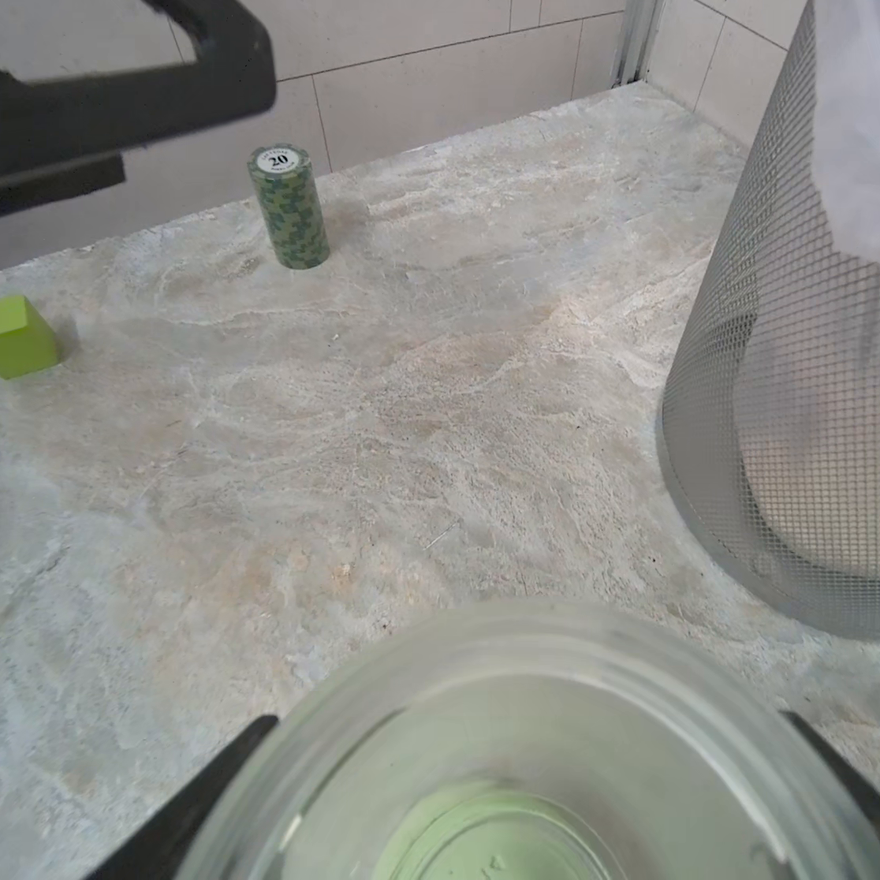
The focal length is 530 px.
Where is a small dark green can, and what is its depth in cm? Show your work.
Location: (278, 165)
Edge pixels: (262, 213), (318, 199)
Span in the image = sqrt((318 - 262)^2 + (213 - 199)^2) = 58 px
True span ≈ 3.9 cm
Depth = focal length * true span / span in the image = 530 * 3.9 / 58 = 35.6 cm
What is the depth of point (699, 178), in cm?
51.9
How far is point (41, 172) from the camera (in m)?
0.098
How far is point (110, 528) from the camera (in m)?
0.283
